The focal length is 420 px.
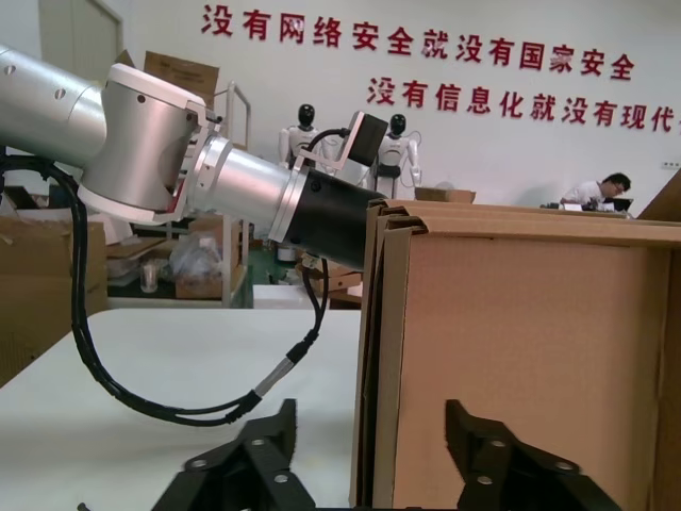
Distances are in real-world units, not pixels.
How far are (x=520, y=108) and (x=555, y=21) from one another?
91.5cm

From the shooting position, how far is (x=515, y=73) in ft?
14.280

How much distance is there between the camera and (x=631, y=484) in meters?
0.242

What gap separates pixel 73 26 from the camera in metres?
3.038

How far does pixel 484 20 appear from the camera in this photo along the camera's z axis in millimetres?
4227

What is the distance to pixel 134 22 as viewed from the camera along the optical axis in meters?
3.992

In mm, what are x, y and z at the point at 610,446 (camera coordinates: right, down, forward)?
(154, 109, 238)

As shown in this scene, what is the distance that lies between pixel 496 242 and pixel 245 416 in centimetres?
34.9

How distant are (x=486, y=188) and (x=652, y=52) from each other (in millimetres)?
2255

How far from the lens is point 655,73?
445.3 cm

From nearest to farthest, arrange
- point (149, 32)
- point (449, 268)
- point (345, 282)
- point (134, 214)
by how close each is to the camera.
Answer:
point (449, 268) → point (134, 214) → point (345, 282) → point (149, 32)

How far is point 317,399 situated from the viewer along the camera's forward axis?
0.495m

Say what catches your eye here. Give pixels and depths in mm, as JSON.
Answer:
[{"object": "box", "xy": [521, 361], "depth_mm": 224}]

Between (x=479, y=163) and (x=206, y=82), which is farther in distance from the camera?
(x=479, y=163)

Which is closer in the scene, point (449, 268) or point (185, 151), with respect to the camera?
point (449, 268)

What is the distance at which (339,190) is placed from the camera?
36.6cm

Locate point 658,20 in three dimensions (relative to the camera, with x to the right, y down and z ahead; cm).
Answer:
(331.7, -249.6, 434.4)

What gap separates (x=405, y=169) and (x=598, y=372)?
3712 millimetres
